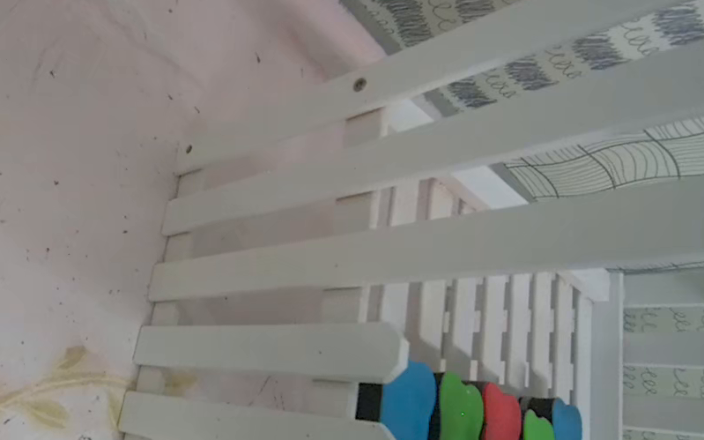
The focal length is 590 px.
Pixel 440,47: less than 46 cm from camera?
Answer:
Yes
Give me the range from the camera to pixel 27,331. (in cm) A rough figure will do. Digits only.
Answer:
27
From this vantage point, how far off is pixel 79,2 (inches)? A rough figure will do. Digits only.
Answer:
13
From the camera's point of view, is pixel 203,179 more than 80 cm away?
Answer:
No
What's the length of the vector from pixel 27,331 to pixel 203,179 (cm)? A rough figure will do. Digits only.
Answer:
14
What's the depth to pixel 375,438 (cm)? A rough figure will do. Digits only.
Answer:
21
